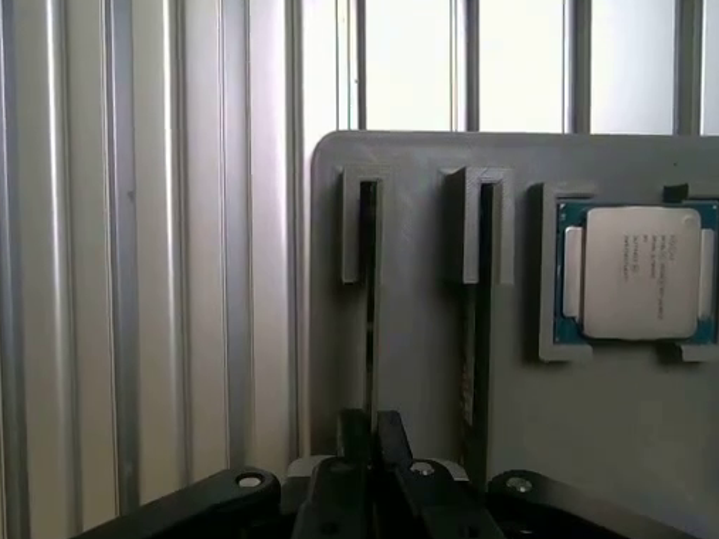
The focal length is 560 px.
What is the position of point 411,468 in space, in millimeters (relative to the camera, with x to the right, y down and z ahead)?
(11, 41, 114)

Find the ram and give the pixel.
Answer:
(368, 307)

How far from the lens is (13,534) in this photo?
190 millimetres

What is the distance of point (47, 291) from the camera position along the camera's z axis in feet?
0.619

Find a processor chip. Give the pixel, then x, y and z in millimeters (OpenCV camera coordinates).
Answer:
(637, 271), at (87, 1, 180)

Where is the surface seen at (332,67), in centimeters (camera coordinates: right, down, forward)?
(-1.0, -7.1, 19.5)

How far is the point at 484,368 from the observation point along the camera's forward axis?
0.169 metres

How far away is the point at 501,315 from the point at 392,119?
7.7 centimetres

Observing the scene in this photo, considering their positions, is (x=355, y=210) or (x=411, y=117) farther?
(x=411, y=117)

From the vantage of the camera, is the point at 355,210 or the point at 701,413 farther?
the point at 701,413

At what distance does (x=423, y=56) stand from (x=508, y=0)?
0.036 m

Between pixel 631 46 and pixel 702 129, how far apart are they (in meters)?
0.039

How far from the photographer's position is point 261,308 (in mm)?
195

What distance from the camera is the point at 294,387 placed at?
196 mm

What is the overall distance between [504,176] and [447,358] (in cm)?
6.3

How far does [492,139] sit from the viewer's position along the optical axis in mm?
191

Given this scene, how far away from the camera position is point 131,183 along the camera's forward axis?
0.630 feet

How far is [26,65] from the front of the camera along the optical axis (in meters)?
0.186
